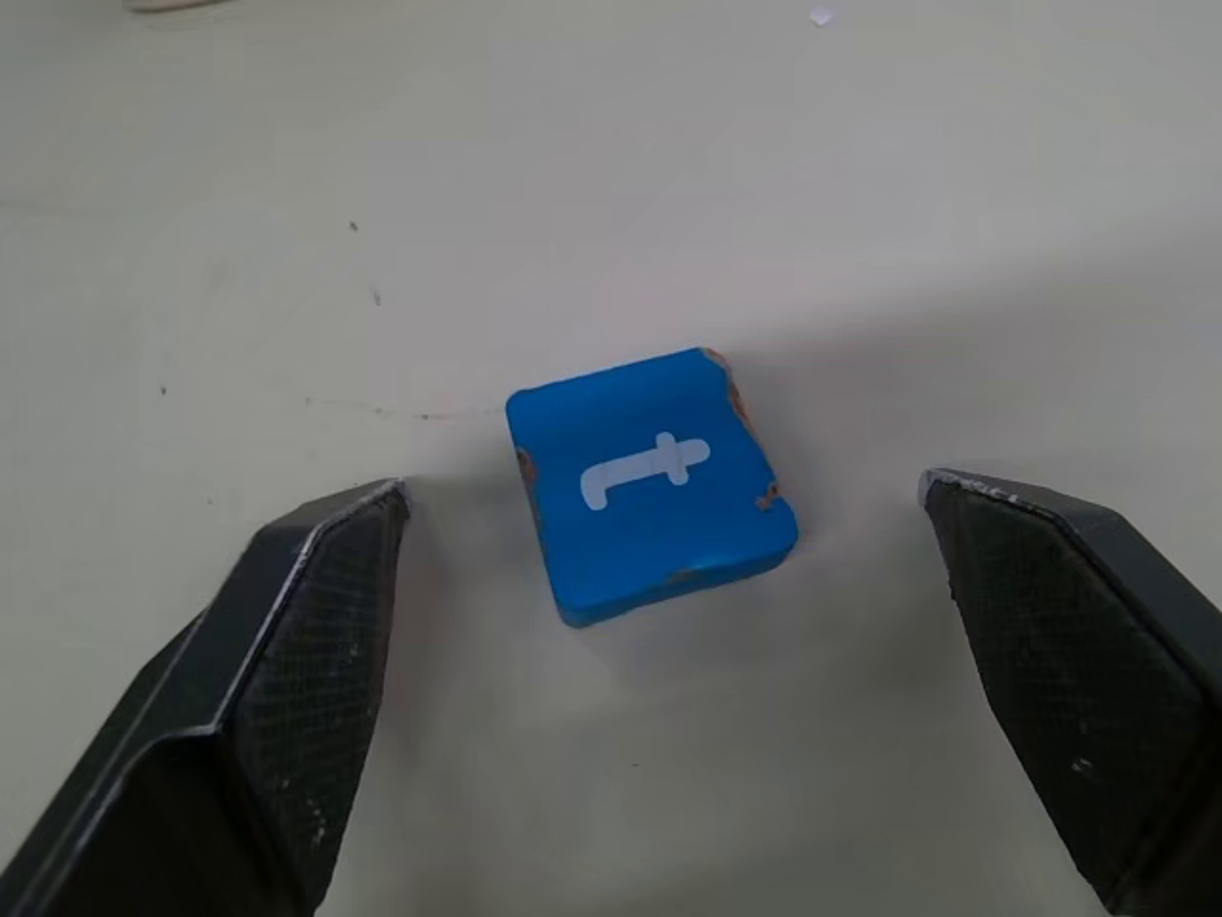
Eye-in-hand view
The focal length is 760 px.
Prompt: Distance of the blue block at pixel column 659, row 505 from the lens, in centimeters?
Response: 9.6

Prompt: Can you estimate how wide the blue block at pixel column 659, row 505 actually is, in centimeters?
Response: 3.1

